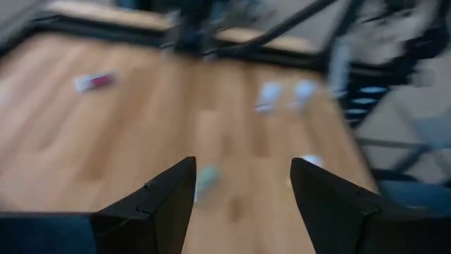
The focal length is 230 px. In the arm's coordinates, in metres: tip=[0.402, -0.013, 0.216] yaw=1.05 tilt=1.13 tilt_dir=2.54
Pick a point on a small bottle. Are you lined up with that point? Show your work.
Small bottle: at (206, 179)
Going straight down, the gripper lands: below the image
Gap right in the image ≈ -0.007 m
Gap up in the image ≈ 0.132 m
Image right, in the arm's axes = (cos(yaw), sin(yaw)) = (cos(1.05), sin(1.05)) = (0.498, 0.867)
Image up, in the arm's axes = (-sin(yaw), cos(yaw)) = (-0.867, 0.498)
Move = gap right × image right + gap up × image up = -0.007 × (0.498, 0.867) + 0.132 × (-0.867, 0.498) = (-0.118, 0.060) m
New position = tip + move = (0.402, -0.013) + (-0.118, 0.060) = (0.284, 0.047) m
Distance to move = √((-0.118)² + 0.060²) = 0.132 m
Lined up (within 0.02 m)? 0.132 ≥ 0.02, so no
